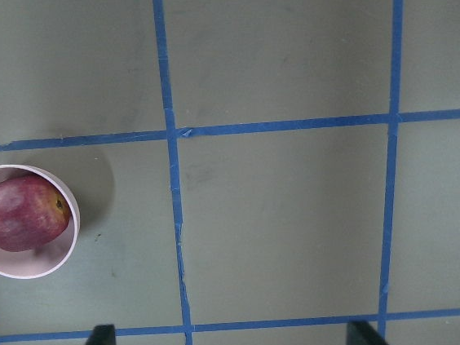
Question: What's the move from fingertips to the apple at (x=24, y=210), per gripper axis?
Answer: The apple at (x=24, y=210) is 18.1cm to the left, 2.2cm up and 19.9cm forward.

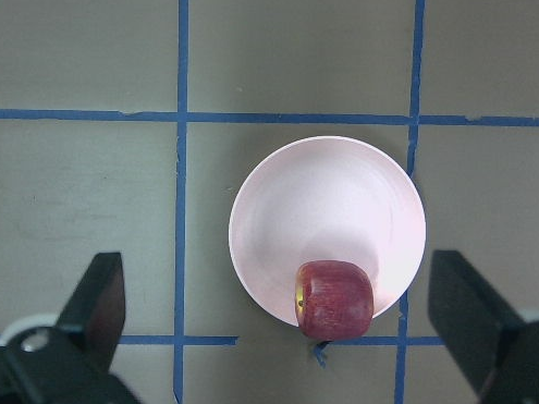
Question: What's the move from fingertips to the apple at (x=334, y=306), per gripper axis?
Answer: The apple at (x=334, y=306) is 6.9cm to the right, 17.0cm down and 27.4cm forward.

